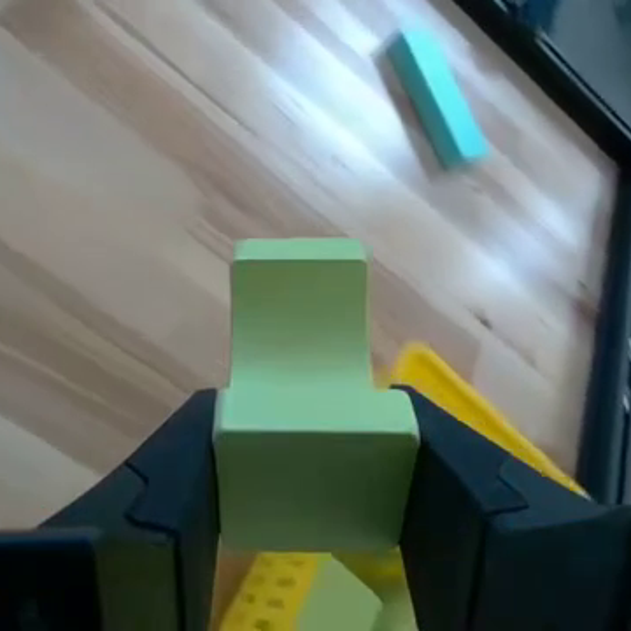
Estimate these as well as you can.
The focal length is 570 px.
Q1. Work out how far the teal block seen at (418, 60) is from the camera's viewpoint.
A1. Approx. 34.8 cm.

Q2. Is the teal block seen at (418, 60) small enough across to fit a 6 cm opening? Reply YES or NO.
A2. YES.

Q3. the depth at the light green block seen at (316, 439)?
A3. Approx. 9.0 cm.

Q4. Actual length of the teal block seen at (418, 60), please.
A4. Approx. 9.2 cm.

